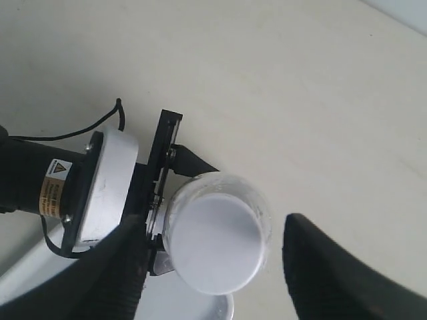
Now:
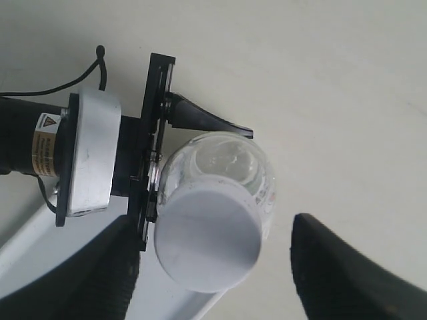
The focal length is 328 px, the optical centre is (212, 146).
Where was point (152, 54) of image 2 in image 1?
[163, 110]
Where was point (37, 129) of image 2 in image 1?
[47, 175]
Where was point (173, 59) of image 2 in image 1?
[181, 115]
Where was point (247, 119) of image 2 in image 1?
[246, 167]
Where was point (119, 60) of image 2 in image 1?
[129, 103]
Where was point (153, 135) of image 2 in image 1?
[155, 182]
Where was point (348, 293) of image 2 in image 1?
on the gripper
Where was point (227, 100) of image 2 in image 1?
[228, 147]
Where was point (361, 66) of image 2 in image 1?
[356, 124]
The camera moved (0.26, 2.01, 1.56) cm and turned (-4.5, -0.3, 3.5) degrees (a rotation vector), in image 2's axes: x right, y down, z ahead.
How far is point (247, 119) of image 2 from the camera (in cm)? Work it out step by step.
In image 1: (246, 167)
Lens distortion: small
Without the rotation = (246, 167) rotated by (4.5, 0.3, -3.5) degrees = (248, 139)
Shift in y = 139 - 119 = 20 px
Pixels from centre = 139 - 146 = -7 px
Depth = (focal length * move down - pixels from centre * move ahead) / shift = (328 * 2.01 - (-7) * 1.56) / 20 = (659.28 - (-10.92)) / 20 = 670.2 / 20 = 33.5 cm
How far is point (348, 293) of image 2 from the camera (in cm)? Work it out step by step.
In image 1: it moves with the camera, so can't triangulate
Depth: about 7.6 cm
